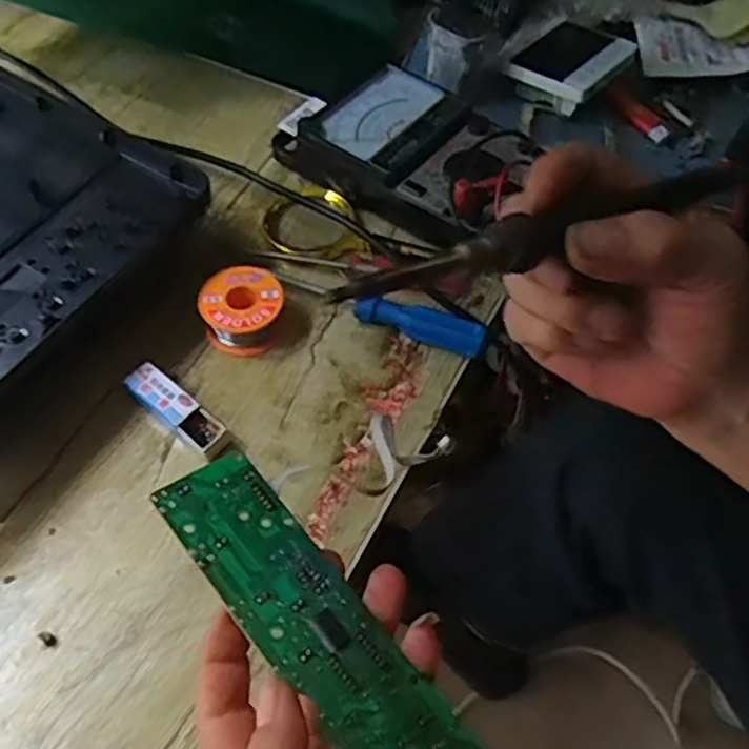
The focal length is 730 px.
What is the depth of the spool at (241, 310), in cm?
48.2
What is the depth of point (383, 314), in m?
0.481
